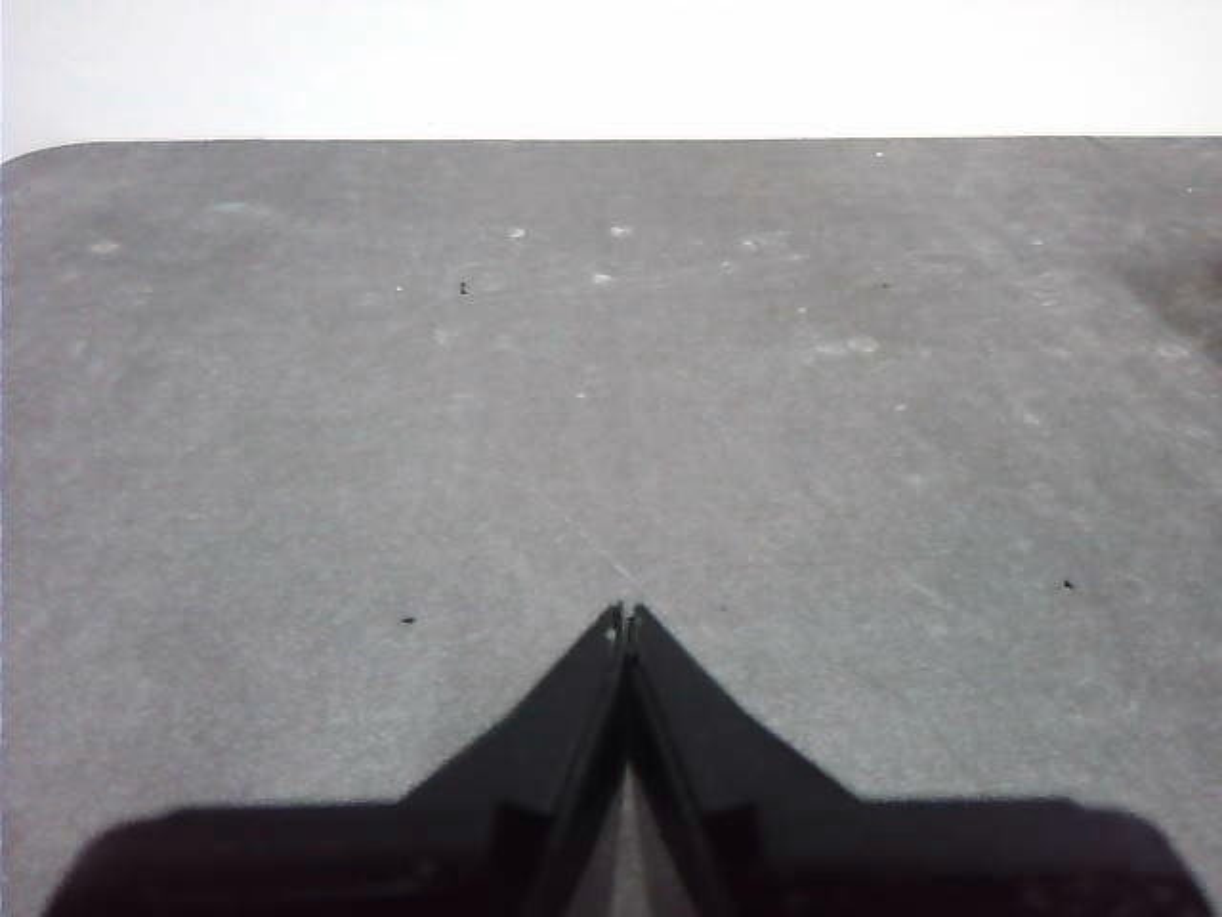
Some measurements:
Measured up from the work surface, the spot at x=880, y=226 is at 0.0 centimetres.
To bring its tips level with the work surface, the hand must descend 10.3 centimetres.
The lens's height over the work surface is 20.2 centimetres.
